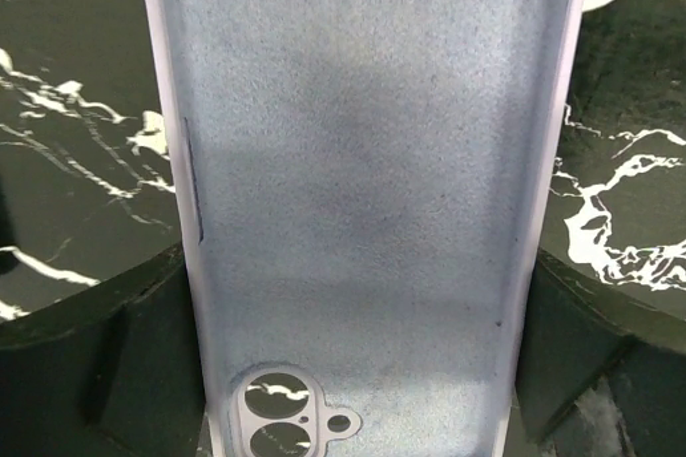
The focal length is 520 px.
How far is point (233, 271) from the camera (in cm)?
11.0
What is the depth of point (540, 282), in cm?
12.0
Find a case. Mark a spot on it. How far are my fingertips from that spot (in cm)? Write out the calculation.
Where the fingertips would meet: at (367, 244), depth ~ 14.9 cm
Case: at (364, 47), depth ~ 9.4 cm
Ahead = object depth - fingertip depth = 9.4 - 14.9 = -5.5 cm
Right of the fingertips ~ 0.0 cm
Down from the fingertips ~ -4.3 cm
Distance = sqrt(ahead**2 + right**2 + down**2) = sqrt((-5.5)**2 + 0.0**2 + (-4.3)**2) = 7.0 cm
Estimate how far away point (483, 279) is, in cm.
11.5
